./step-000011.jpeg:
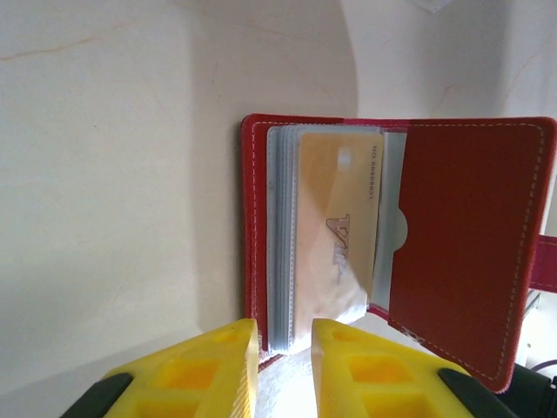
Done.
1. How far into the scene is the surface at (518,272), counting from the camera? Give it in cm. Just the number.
12
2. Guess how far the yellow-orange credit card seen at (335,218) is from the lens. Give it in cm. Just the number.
14
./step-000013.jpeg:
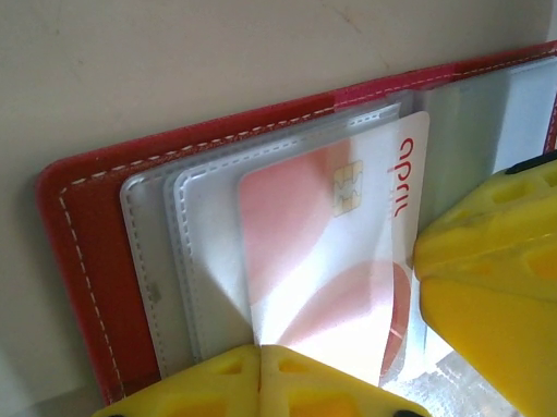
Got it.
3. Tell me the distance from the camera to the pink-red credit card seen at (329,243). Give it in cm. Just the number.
10
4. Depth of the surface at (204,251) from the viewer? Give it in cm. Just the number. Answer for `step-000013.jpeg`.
8
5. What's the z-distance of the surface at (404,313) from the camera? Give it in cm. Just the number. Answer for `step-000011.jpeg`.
16
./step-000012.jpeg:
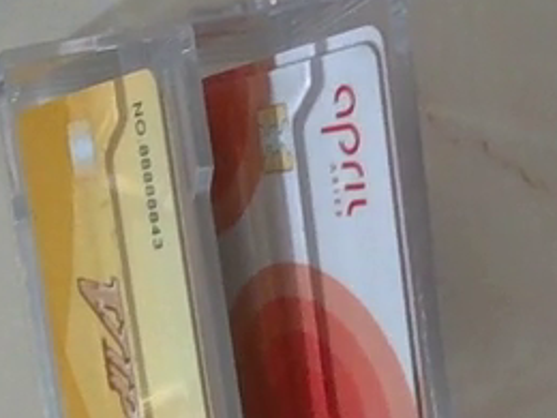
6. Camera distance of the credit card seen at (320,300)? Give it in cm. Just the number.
13
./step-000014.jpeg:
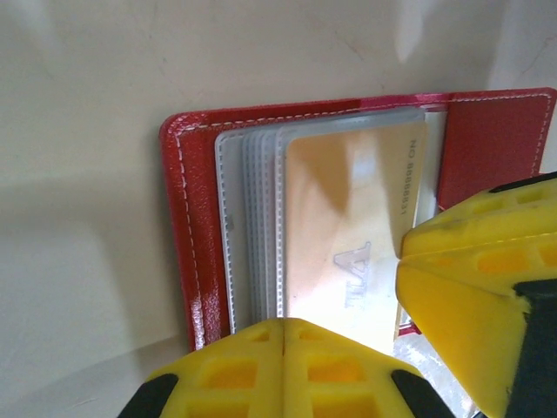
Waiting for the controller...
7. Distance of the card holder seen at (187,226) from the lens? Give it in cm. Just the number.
8
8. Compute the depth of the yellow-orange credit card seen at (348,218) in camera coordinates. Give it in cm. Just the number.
10
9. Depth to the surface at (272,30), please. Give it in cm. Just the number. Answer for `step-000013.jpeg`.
8
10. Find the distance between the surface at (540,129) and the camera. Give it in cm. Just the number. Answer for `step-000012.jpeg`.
18
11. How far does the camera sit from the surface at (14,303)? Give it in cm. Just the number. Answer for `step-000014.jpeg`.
7
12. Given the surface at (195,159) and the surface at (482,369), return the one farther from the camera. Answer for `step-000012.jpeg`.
surface at (482,369)
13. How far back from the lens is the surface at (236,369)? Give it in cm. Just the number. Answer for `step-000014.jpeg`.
7
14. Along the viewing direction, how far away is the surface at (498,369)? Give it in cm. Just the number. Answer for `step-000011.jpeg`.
13
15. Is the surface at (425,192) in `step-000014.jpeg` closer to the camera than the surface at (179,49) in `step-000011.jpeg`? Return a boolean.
false
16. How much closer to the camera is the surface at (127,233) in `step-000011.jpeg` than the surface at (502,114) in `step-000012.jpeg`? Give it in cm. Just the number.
8
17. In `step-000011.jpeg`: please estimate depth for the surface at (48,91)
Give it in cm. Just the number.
8
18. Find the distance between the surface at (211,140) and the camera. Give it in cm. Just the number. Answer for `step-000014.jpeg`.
7
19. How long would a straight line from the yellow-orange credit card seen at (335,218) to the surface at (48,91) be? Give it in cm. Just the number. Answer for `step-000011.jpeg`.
10
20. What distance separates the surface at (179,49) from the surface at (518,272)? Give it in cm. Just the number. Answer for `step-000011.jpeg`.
14
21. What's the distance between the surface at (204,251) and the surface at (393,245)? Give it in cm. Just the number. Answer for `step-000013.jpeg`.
6
